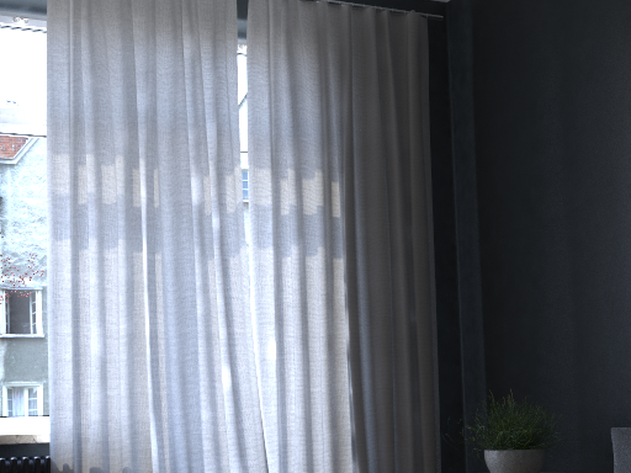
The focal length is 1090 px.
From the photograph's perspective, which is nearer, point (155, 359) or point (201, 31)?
point (155, 359)

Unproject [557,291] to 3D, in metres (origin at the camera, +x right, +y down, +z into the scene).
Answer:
(1.04, 0.24, 4.75)

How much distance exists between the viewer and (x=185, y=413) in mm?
4506

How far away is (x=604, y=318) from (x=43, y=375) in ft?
7.82

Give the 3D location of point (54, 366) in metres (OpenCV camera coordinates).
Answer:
(-1.05, 0.52, 4.34)

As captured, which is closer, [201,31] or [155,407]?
[155,407]

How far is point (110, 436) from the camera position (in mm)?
4344

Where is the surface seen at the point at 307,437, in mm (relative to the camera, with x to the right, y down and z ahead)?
(-35, 885, 4750)

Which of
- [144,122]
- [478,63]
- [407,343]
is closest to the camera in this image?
[144,122]

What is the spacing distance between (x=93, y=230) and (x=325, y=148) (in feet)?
3.78

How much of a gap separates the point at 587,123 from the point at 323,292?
1.34 metres

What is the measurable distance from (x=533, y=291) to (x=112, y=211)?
188 centimetres

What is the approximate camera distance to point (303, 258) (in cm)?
487

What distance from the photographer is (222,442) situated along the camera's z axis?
14.8 feet

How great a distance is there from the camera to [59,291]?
4390 mm

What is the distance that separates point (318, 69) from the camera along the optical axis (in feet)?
16.7

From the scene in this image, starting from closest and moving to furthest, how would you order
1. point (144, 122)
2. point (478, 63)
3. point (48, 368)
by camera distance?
point (48, 368), point (144, 122), point (478, 63)

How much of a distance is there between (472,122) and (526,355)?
121 cm

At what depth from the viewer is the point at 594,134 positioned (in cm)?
460

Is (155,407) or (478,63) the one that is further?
(478,63)

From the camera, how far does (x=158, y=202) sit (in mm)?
4611

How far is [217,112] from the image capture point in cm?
480

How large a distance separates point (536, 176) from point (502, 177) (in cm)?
26
